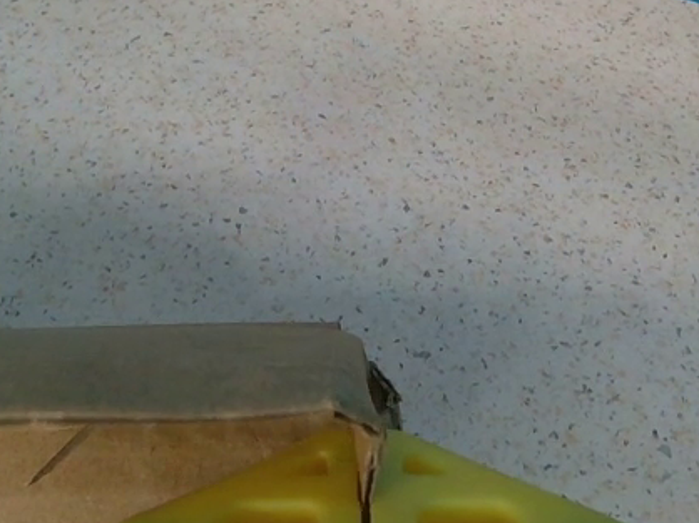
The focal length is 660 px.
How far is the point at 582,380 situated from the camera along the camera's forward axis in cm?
27.2

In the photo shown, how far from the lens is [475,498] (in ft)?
0.237

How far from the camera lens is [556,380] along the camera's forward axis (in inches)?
10.73

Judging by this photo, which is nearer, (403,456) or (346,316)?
(403,456)

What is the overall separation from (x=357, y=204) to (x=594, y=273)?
0.374 feet

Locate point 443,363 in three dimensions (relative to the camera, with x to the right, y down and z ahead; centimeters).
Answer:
(3.9, 4.2, 27.6)

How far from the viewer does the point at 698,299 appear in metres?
0.290

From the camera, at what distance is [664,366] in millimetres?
275

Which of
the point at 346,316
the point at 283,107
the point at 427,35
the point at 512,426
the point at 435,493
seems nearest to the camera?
the point at 435,493

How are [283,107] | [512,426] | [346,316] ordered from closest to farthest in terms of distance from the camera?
[512,426]
[346,316]
[283,107]

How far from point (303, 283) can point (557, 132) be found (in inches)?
6.15

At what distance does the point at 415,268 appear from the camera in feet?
0.977

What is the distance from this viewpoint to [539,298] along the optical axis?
0.290m

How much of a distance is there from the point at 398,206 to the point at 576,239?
0.277 feet

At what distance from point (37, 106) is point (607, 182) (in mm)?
299

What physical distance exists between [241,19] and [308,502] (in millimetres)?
354

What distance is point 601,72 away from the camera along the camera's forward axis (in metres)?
0.358

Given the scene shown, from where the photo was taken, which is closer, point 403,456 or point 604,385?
point 403,456

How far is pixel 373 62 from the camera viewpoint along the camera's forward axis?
0.361 meters

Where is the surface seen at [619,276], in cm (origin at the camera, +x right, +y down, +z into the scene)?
(12.2, 0.7, 29.6)

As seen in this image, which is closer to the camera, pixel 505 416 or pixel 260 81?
pixel 505 416

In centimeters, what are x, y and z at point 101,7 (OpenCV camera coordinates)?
(-14.9, -15.2, 38.4)

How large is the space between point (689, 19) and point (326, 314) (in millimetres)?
286
